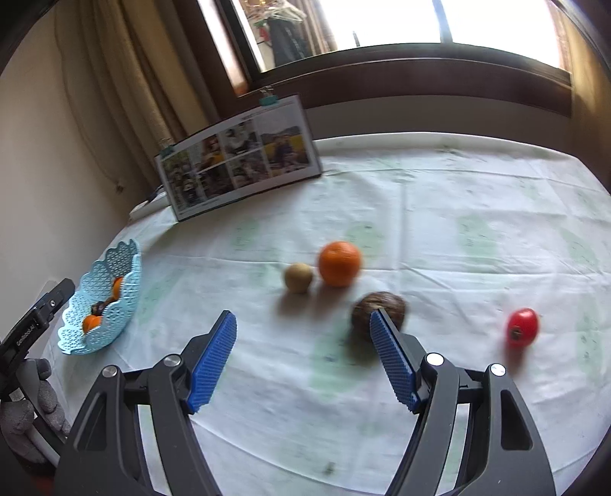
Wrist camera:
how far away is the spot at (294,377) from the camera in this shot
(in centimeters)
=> 15.0cm
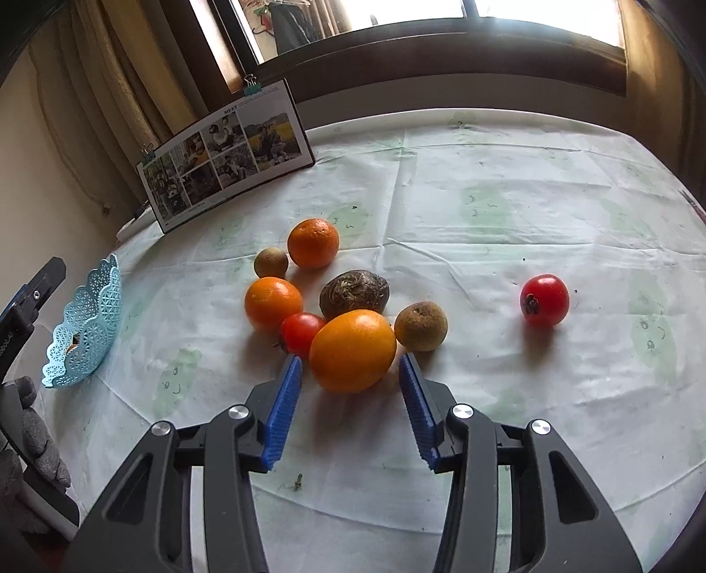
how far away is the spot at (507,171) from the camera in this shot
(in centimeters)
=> 22.1cm
